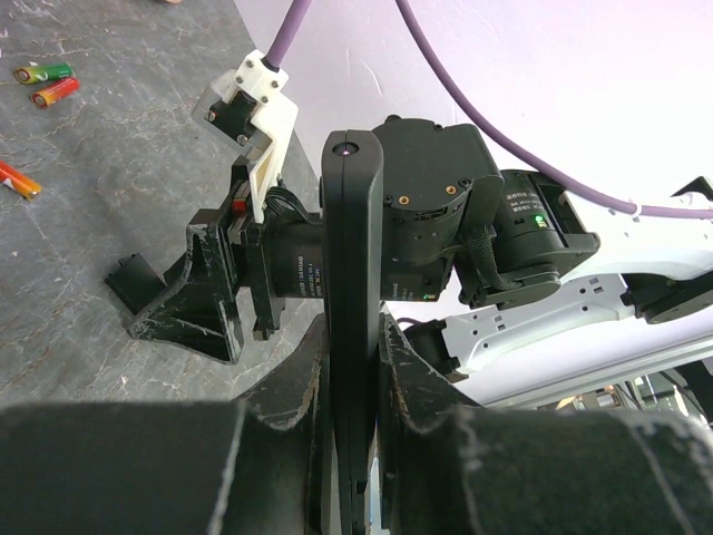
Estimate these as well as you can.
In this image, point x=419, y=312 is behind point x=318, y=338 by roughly 0.751 m.
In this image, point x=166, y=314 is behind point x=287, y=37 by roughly 0.083 m.
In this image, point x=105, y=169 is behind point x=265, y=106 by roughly 0.118 m.
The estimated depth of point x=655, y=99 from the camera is 0.700 m.
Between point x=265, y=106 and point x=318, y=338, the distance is 0.141 m.
